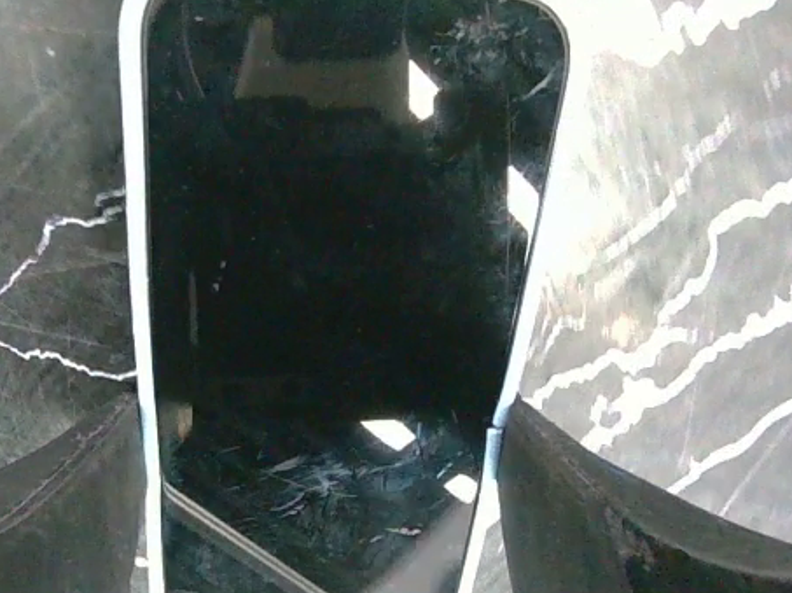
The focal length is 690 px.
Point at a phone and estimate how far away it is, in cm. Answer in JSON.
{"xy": [336, 125], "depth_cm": 11.2}
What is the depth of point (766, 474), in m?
0.168
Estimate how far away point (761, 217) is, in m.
0.137
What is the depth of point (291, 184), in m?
0.116
